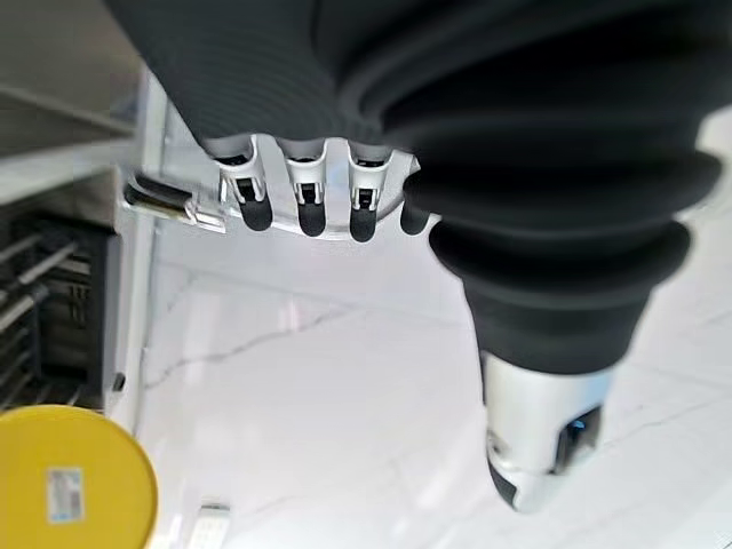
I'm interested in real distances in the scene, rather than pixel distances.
Input: How far off is point (37, 438) from point (100, 80)?
Output: Approx. 33.7 centimetres
Input: Point (498, 248) and point (713, 220): distance?
Output: Approx. 82.1 centimetres
Input: Between point (297, 387) and point (498, 248), which is further from where the shot was taken?
Output: Point (297, 387)
Input: I'm trying to figure out if point (100, 80) or point (355, 424) is closer to the camera. Which?
Output: Point (100, 80)
Input: Who's closer to the camera, point (713, 220) or point (8, 184)?
Output: Point (8, 184)
Input: Is point (37, 438) less than 75 centimetres away from where the picture was taken?
Output: Yes
